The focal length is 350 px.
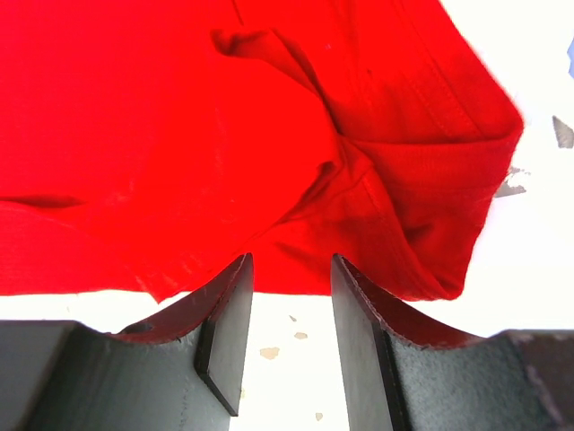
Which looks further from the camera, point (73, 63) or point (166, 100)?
point (73, 63)

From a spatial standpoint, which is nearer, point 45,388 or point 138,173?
point 45,388

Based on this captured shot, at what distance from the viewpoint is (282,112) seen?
144 millimetres

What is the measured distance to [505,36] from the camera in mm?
117

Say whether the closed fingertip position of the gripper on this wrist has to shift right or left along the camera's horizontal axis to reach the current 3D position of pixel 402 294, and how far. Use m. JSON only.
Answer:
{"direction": "right", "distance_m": 0.047}

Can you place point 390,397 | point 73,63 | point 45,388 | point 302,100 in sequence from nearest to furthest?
1. point 45,388
2. point 390,397
3. point 302,100
4. point 73,63

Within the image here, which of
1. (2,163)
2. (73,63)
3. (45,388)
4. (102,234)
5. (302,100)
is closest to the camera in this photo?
(45,388)

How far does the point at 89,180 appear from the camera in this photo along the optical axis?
23.9cm

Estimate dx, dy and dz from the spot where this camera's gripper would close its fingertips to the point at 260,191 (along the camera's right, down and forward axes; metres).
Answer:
(-0.015, -0.032, 0.018)

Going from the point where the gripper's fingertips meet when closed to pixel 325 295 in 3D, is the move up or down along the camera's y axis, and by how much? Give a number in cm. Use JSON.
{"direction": "down", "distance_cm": 2.3}

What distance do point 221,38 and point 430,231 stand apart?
120 mm

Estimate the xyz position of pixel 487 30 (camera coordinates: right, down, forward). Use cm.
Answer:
(6.6, -6.4, 11.8)

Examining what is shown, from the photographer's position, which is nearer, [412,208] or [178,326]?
[178,326]

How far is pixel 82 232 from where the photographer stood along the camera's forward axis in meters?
0.257

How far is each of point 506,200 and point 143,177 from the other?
0.189 m

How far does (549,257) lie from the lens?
136mm

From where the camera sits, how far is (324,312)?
0.644 ft

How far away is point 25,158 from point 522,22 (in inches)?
12.56

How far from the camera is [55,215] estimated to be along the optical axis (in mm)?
266

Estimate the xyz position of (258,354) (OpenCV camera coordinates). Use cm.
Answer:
(-2.4, 8.9, 23.5)

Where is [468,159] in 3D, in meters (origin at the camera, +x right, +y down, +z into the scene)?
(0.060, -0.021, 0.120)

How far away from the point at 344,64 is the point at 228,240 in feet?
0.345

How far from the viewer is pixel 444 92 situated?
12.7 centimetres

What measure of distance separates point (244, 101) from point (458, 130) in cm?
8.6

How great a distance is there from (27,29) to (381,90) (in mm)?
221

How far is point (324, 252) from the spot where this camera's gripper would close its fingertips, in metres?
0.025

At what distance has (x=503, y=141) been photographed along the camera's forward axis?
0.112 meters
